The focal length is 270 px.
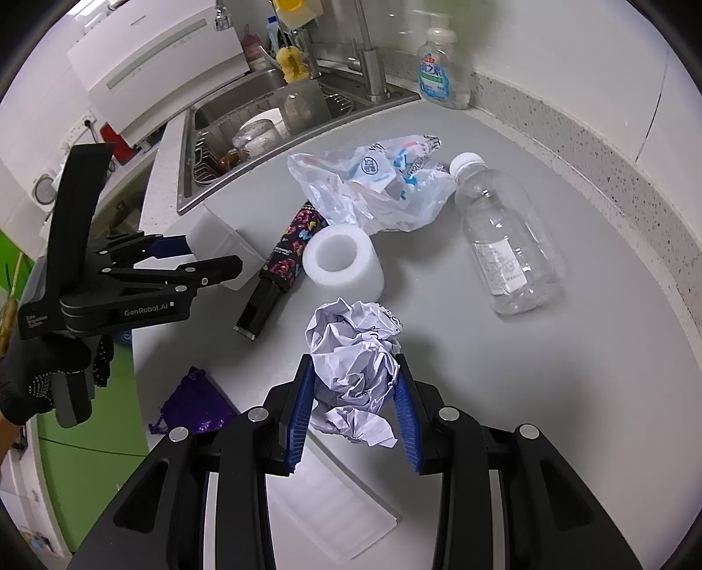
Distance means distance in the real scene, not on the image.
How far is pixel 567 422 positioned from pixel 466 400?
80 millimetres

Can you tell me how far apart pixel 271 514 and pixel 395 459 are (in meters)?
0.096

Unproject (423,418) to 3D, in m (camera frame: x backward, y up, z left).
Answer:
(-0.074, -0.037, -0.021)

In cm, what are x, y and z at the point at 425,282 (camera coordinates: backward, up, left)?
(-19.0, 1.2, -5.1)

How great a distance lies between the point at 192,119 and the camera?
22.22 inches

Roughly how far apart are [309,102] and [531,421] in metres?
0.476

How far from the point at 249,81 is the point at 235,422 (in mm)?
1059

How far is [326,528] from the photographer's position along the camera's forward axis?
12.5 cm

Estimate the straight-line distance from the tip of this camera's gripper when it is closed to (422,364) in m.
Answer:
0.056

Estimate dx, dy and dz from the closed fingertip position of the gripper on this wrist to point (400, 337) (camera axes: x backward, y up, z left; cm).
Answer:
(-4.6, 1.1, -2.9)

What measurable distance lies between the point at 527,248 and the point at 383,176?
114 millimetres

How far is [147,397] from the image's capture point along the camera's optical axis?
0.616ft

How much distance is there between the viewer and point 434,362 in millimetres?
164

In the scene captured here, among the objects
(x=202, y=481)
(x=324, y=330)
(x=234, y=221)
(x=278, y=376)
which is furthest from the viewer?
(x=234, y=221)

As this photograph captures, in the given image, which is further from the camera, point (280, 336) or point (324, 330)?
point (280, 336)

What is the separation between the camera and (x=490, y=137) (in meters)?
0.258

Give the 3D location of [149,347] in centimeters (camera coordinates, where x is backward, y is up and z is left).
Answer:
(-21.2, -5.0, 21.0)

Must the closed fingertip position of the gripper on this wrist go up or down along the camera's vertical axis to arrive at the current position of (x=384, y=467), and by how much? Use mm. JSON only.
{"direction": "down", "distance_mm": 66}

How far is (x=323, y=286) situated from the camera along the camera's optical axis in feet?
0.511

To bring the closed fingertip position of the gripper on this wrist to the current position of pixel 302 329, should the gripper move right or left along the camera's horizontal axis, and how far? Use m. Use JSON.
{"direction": "left", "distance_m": 0.039}

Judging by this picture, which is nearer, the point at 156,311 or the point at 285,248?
the point at 156,311

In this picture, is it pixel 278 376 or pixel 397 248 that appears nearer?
pixel 278 376

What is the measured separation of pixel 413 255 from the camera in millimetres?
201

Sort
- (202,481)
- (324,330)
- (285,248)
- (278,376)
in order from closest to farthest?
(202,481), (324,330), (278,376), (285,248)

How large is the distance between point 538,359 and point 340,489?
0.155 metres

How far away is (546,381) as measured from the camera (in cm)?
14.0

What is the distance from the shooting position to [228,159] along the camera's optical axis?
41.8 cm
